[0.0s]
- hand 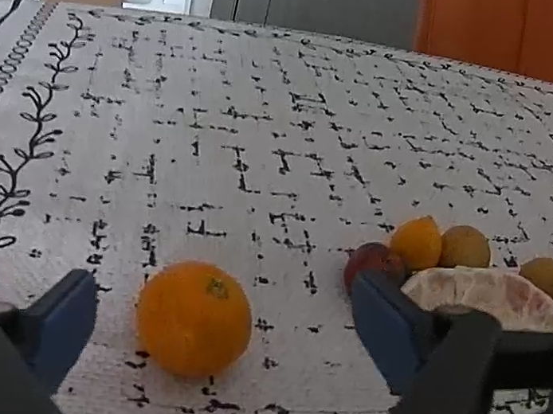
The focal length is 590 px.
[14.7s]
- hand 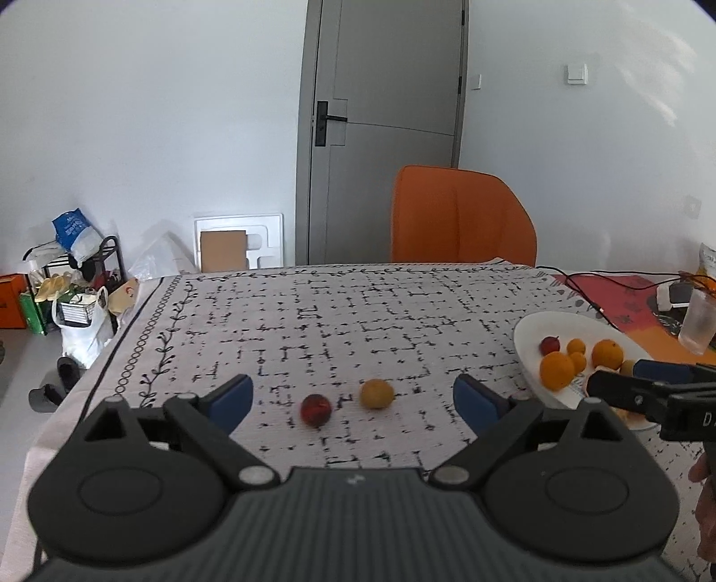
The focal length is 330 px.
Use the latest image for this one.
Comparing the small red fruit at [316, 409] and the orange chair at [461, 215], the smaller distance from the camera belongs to the small red fruit.
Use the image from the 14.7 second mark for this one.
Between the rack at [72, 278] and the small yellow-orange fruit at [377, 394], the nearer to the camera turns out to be the small yellow-orange fruit.
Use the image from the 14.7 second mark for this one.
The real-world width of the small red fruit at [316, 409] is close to 2.5 cm.
